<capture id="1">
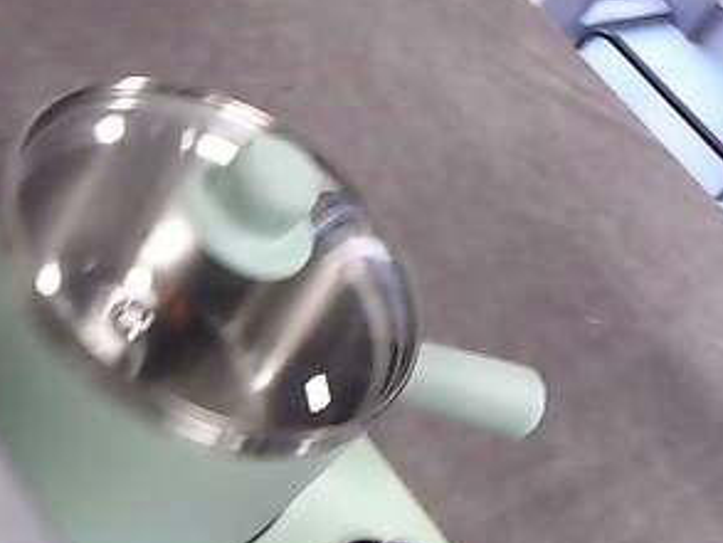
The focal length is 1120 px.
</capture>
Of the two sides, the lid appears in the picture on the left.
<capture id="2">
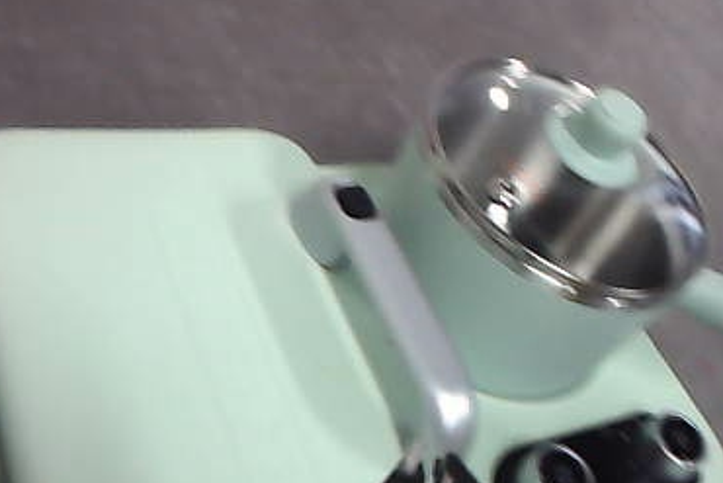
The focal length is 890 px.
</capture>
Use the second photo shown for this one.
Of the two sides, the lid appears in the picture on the right.
